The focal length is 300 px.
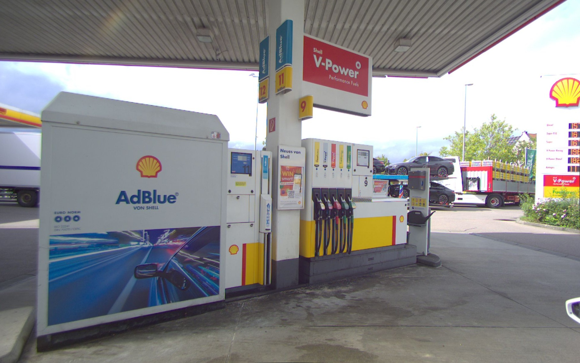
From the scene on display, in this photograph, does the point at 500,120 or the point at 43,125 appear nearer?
the point at 43,125

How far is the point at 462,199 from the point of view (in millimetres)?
23621

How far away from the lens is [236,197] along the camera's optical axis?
383 centimetres

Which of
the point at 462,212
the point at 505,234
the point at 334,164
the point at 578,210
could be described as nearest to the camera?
the point at 334,164

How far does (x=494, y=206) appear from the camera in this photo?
2311 cm

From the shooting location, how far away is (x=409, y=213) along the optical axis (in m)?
6.18

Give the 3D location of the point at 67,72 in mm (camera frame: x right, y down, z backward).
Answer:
(-2080, -984, -2749)

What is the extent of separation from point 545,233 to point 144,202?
12.7m

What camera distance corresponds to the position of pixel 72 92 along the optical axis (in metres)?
2.83

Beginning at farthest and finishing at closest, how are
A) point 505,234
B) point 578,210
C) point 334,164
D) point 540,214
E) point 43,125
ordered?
point 540,214 → point 578,210 → point 505,234 → point 334,164 → point 43,125

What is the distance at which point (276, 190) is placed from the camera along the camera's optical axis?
163 inches

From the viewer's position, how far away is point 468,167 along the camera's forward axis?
77.7 ft

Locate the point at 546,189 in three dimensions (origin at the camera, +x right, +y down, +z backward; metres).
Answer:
(12.70, 0.26, -14.87)

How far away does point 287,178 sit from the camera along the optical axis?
4.24m

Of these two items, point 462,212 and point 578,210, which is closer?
point 578,210

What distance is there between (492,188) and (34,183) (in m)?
27.2

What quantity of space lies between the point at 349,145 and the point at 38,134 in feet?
12.7

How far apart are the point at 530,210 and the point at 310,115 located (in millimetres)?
14842

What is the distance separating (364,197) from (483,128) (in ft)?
223

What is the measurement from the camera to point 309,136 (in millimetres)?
4433

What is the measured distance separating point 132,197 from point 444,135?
258 ft

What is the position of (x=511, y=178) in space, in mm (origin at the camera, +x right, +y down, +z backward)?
(19858, -450, -26943)

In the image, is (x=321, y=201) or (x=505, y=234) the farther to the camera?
(x=505, y=234)
